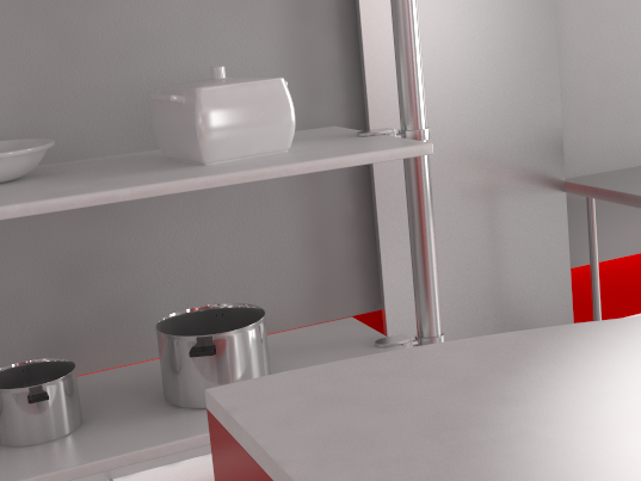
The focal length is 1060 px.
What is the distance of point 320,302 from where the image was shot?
284 centimetres

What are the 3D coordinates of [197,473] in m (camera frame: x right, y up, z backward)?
(-0.33, -0.63, -2.97)

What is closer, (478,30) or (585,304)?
(478,30)

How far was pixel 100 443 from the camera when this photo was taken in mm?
2156

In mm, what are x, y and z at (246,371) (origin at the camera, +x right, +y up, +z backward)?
(-155, -276, -2285)

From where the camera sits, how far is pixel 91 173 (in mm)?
2239

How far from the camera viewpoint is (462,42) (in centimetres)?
279

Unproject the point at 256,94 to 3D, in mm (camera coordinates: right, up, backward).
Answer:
(-135, 307, -2227)

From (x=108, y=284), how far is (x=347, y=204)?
2.14ft

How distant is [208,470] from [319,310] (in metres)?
0.55

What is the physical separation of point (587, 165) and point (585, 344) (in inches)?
85.1

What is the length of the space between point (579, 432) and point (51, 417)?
1555 millimetres

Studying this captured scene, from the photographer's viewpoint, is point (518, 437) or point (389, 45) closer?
point (518, 437)

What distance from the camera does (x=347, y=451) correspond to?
84 cm

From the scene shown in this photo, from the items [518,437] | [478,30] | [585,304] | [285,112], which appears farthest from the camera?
[585,304]

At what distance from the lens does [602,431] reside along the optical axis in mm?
826

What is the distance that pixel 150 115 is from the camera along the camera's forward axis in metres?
2.58

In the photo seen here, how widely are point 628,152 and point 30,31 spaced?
175cm

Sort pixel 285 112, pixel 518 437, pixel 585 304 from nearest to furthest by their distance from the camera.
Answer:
pixel 518 437, pixel 285 112, pixel 585 304

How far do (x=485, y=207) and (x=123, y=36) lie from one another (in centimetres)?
107

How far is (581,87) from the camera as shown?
9.98 feet

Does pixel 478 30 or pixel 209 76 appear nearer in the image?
pixel 209 76

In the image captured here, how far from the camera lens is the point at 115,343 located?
2.64 metres
